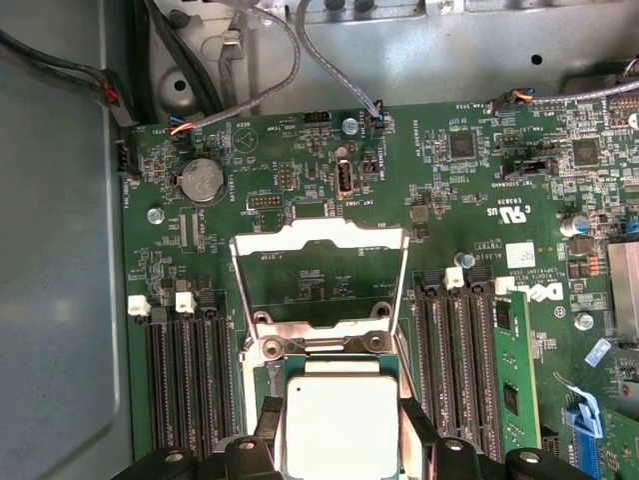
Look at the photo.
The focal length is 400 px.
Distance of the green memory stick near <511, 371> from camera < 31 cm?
yes

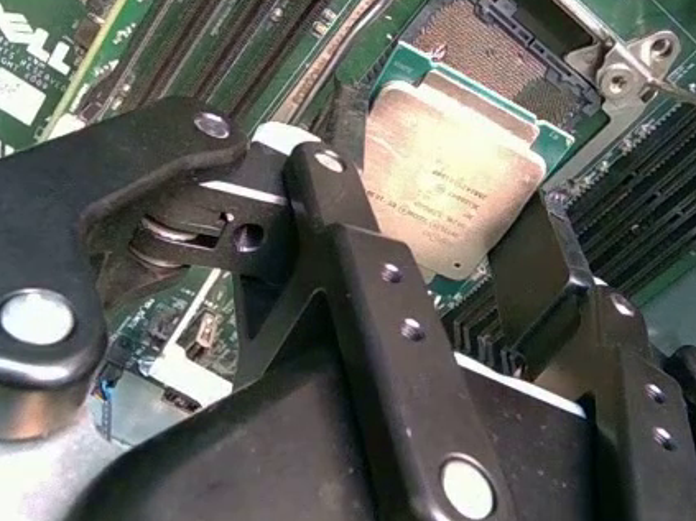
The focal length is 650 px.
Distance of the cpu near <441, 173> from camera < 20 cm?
yes

